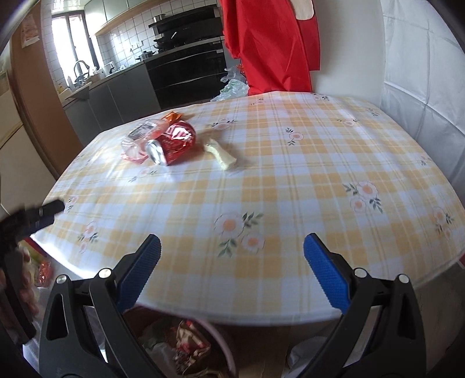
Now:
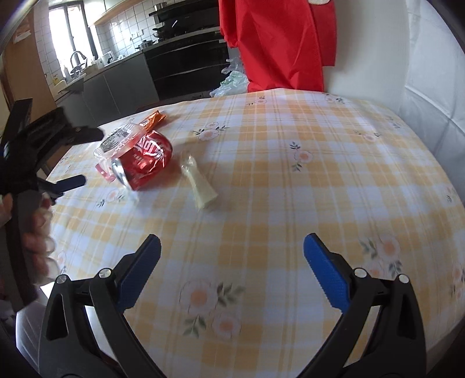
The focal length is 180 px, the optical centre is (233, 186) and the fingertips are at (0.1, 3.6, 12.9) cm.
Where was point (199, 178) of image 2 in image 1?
[221, 150]
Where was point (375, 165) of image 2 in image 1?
[353, 140]
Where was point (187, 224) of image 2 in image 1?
[215, 181]
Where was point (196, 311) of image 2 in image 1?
[228, 235]
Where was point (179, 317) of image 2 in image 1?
[214, 242]
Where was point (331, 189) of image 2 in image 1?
[318, 154]
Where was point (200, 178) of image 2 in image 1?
[222, 150]
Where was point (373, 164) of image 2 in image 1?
[350, 139]
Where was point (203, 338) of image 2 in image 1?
[235, 255]
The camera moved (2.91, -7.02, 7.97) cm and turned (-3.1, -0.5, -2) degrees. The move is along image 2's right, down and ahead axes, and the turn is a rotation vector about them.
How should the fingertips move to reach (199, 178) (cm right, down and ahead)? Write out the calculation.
In image 1: (221, 150)
Lens distortion: small
Without the rotation = (221, 150) rotated by (3.1, 0.5, 2) degrees = (224, 139)
Shift in y = 139 − 178 = -39 px
Pixels from centre = 139 − 186 = -47 px
Depth = (focal length × move down − pixels from centre × move ahead) / shift = (180 × (-7.02) − (-47) × 7.97) / (-39) = (-1263.6 − (-374.59)) / (-39) = -889.01 / (-39) = 22.8 cm
Right of the camera = (x − centre x) × depth / focal length = (199 − 233) × 22.8 / 180 = -4.3 cm
Down from the camera = (y − centre y) × depth / focal length = (178 − 186) × 22.8 / 180 = -1.0 cm
Offset = (right, down, depth) − fingertips = (-4.3, -1.0, 22.8) − (0.1, 3.6, 12.9) = (-4.4, -4.6, 9.9) cm
If I closed now, would that point be between the fingertips? no
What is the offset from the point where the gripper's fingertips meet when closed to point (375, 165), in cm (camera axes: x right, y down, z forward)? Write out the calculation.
In image 1: (353, 140)
Lens distortion: too large to triangulate
Depth ≈ 21.9 cm
Right of the camera ≈ 22.9 cm
Down from the camera ≈ -3.3 cm
Offset = (right, down, depth) − fingertips = (22.9, -3.3, 21.9) − (0.1, 3.6, 12.9) = (22.8, -6.9, 9.0) cm
If I closed now, would that point be between the fingertips? no
